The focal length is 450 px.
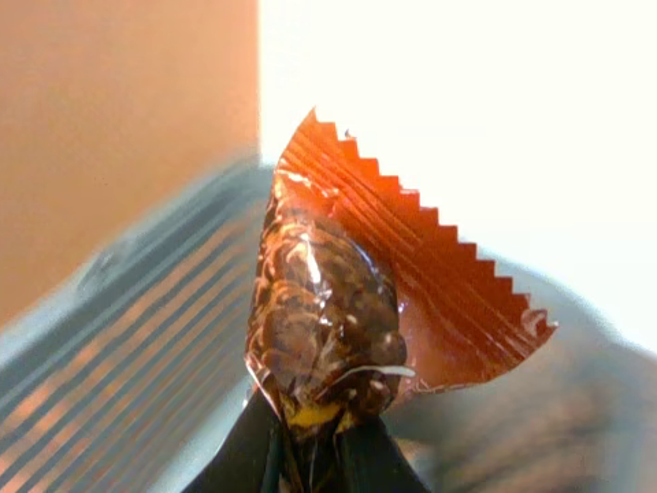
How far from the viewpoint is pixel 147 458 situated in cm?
37.2

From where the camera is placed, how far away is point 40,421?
263 mm

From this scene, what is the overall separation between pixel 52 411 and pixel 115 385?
0.144 ft

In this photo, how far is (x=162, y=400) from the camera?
35.6cm

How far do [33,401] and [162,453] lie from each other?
0.164 meters

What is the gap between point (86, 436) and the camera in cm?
30.2

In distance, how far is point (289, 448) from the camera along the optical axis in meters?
0.075

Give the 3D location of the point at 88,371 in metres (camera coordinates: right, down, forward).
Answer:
(-0.155, 0.081, 0.280)

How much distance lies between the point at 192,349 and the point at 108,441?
0.088m

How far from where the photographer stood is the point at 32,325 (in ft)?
0.807

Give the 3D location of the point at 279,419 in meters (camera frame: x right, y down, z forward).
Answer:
(-0.008, 0.029, 0.075)

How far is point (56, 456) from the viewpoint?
285mm

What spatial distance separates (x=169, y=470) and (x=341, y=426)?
0.393 m

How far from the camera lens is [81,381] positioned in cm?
27.7

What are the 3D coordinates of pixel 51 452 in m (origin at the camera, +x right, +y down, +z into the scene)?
(-0.179, 0.133, 0.279)

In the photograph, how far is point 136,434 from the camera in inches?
13.73
